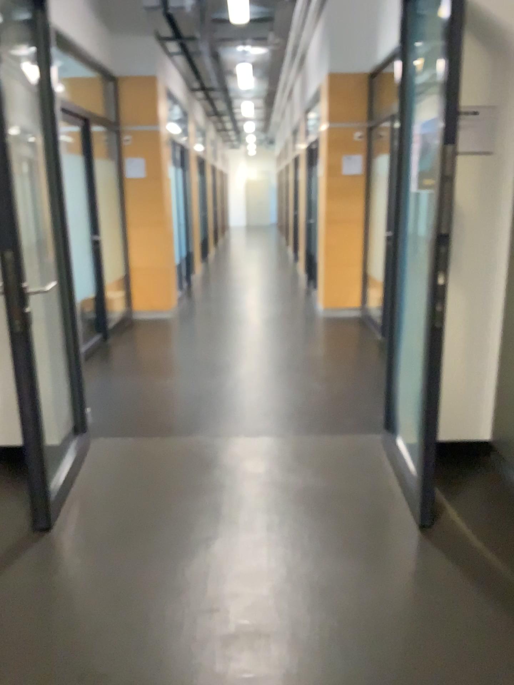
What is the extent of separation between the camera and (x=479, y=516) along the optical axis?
2.60m

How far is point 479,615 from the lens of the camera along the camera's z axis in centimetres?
200

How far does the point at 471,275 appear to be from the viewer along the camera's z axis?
2938 millimetres

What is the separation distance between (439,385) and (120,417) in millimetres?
2157

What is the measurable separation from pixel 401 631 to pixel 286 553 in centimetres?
56

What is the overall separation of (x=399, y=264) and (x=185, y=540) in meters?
1.71

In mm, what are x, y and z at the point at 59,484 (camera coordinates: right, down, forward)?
(-954, 689, 2781)

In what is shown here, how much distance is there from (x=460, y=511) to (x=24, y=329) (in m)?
2.05

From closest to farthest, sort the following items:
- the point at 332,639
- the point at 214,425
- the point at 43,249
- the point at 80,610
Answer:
the point at 332,639, the point at 80,610, the point at 43,249, the point at 214,425

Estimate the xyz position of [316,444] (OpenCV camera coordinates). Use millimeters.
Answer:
(335, 601, 3361)

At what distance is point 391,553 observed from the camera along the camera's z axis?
2.34 meters

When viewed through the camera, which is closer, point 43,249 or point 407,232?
point 43,249

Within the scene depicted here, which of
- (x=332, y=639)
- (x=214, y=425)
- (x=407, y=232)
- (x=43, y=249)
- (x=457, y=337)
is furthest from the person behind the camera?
(x=214, y=425)

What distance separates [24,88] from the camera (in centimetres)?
219

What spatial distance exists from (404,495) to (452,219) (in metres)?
1.28

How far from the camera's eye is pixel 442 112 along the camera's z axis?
2.12 meters

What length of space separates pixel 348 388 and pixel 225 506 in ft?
5.98

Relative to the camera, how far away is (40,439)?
246 centimetres

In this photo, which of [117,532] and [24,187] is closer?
[24,187]

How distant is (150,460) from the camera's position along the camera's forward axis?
10.4 ft

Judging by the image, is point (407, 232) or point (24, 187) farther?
point (407, 232)

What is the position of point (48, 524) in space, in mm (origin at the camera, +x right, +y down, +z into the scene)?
(-908, 796, 2512)

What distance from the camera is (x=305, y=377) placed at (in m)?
4.52
